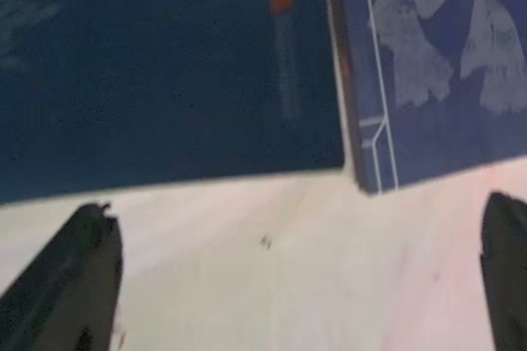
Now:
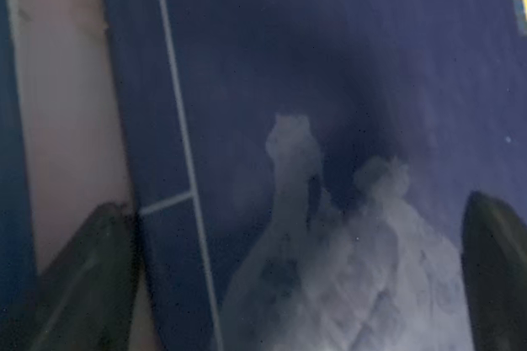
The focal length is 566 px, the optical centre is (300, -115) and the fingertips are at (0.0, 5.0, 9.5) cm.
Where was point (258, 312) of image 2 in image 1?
[392, 15]
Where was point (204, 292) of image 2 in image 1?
out of view
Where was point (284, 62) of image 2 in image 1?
out of view
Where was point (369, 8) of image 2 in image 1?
out of view
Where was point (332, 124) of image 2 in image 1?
out of view
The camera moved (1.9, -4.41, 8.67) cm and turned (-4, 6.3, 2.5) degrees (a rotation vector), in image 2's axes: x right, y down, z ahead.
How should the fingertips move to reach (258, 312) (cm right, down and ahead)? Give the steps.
Match in image 1: (392, 15)
Lens distortion: small
With the camera's turn undone = (392, 15) rotated by (4, -6.3, -2.5) degrees = (333, -30)
Shift in y = -30 - 312 = -342 px
Pixels from centre = -30 - (-115) = 85 px
Depth = (focal length × move down - pixels from centre × move ahead) / shift = (566 × (-4.41) - 85 × 8.67) / (-342) = (-2496.06 - 736.95) / (-342) = -3233.01 / (-342) = 9.5 cm
Right of the camera ≈ -0.7 cm
Down from the camera ≈ 6.7 cm
From the fingertips = (right, down, depth) - fingertips = (-0.7, 6.7, 9.5) - (0.0, 5.0, 9.5) = (-0.7, 1.7, 0.0) cm
Is that point where the fingertips would close? maybe
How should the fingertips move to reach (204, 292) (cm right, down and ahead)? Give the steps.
Match in image 1: out of view, so can't triangulate
Depth ≈ 9.6 cm
Right of the camera ≈ -1.6 cm
Down from the camera ≈ 6.4 cm
From the fingertips = (right, down, depth) - fingertips = (-1.6, 6.4, 9.6) - (0.0, 5.0, 9.5) = (-1.6, 1.4, 0.1) cm
Is that point where the fingertips would close? maybe
